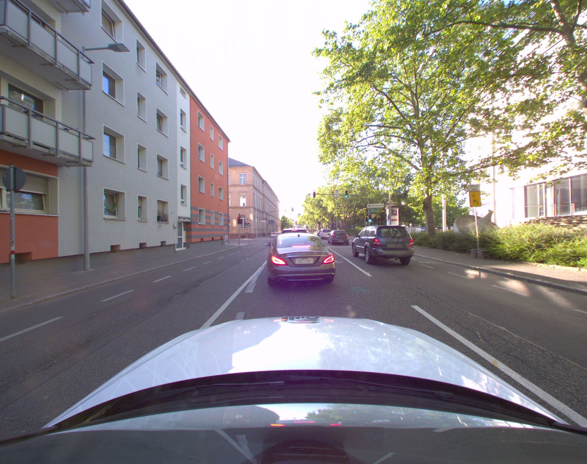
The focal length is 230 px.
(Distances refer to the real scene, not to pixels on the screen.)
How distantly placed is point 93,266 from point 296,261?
948 centimetres

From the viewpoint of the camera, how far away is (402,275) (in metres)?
7.65

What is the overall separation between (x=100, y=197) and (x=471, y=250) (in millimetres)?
17634

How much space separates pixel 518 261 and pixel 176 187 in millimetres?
18868

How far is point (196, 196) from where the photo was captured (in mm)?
19266

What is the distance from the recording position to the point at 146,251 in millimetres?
13279

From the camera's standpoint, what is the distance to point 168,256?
14.1 m

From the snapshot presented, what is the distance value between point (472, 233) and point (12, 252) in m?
18.1

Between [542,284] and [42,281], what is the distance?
14.9m

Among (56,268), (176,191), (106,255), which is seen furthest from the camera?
(176,191)

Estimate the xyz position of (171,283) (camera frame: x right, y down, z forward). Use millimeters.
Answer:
(-3796, 1572, 7319)

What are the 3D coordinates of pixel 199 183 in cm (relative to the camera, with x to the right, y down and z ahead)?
(-840, -429, 2093)

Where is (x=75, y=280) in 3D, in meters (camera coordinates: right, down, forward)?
(-7.11, 1.53, 7.72)

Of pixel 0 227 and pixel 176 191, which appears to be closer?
pixel 0 227

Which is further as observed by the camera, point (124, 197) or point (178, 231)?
point (178, 231)

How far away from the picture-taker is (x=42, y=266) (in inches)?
317

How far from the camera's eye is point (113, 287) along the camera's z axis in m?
7.02

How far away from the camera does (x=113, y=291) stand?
6.52 m

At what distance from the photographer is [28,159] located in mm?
7423

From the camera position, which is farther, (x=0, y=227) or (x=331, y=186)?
(x=331, y=186)

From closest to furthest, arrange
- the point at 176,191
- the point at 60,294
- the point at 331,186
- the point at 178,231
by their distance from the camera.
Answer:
the point at 60,294 < the point at 176,191 < the point at 178,231 < the point at 331,186

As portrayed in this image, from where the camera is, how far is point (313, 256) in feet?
19.1

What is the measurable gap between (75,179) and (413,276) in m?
12.7
